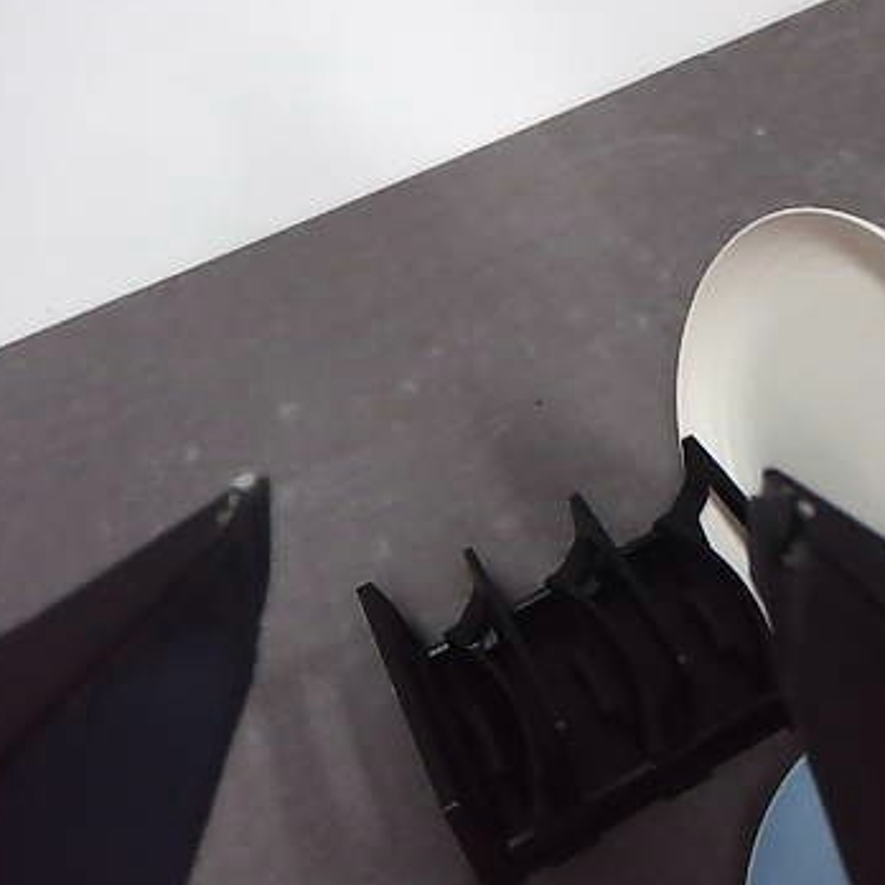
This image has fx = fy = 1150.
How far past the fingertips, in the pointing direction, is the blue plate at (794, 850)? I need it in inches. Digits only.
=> 9.8
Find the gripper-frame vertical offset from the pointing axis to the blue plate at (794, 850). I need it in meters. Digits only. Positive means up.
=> -0.315
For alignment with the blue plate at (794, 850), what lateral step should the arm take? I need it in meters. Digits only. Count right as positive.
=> 0.116
